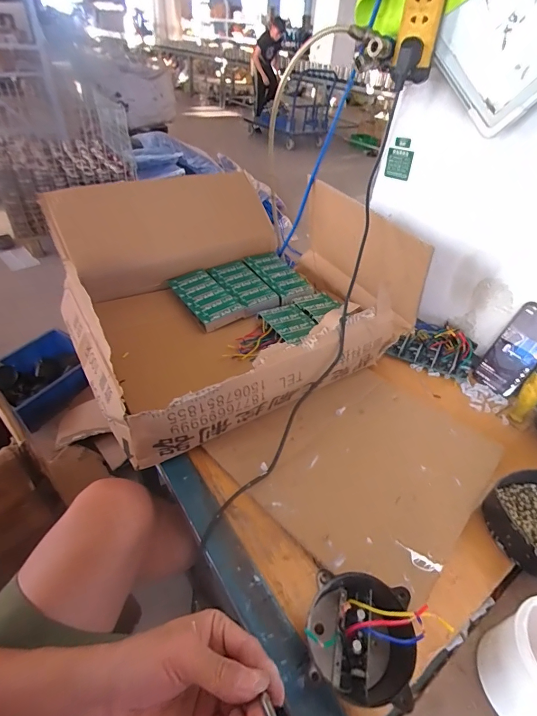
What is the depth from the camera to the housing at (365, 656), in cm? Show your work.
Opposite edges: (360, 572), (360, 707)
Physical span parallel to the image plane: about 12.6 cm
Span in pixels = 707 - 572 = 135 px
Focal length: about 370 px
Distance = focal length * physical span / span in pixels = 370 * 12.6 / 135 = 34.5 cm
